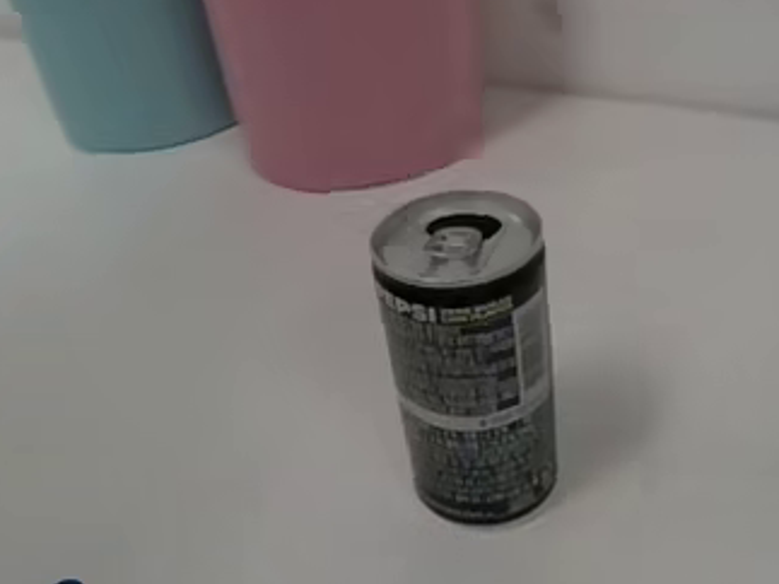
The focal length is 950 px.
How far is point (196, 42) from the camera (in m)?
0.581
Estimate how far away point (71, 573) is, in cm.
32.8
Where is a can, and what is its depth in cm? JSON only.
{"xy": [469, 353], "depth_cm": 27.9}
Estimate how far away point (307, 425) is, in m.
0.377
